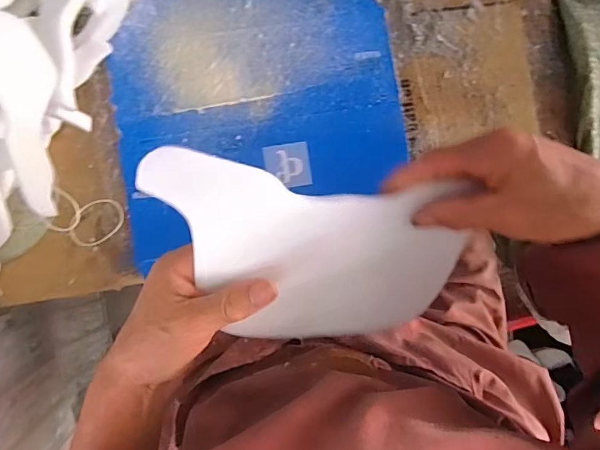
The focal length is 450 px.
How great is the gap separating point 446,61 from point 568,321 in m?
0.300

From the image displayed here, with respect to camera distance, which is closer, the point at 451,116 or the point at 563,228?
the point at 563,228

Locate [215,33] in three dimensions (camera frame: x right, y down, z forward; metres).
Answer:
(-0.088, -0.200, 0.481)

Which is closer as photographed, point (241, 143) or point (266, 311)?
point (266, 311)

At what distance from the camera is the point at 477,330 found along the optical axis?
1.719 ft

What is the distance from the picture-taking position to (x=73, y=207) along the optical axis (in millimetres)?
472

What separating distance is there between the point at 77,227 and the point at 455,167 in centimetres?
37.7

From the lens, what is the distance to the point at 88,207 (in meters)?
0.473

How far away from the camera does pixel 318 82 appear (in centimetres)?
48.4

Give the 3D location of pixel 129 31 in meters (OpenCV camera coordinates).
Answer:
(-0.176, -0.200, 0.478)

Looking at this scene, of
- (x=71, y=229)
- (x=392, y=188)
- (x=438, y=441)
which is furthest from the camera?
(x=71, y=229)

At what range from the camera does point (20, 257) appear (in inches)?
18.35

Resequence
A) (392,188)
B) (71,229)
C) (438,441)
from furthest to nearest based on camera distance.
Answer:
(71,229) > (392,188) > (438,441)

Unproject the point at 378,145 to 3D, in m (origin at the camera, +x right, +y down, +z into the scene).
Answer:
(0.084, -0.084, 0.481)

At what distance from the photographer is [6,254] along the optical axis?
0.464m

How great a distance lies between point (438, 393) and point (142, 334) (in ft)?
0.749

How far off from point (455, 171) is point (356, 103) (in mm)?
217

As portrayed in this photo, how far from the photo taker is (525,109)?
1.612 feet

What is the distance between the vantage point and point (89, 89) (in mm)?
476

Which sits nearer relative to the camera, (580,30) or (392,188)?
(392,188)

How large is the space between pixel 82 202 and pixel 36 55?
147 millimetres

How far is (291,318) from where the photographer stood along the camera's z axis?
1.065 feet

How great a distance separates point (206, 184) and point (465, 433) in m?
0.219
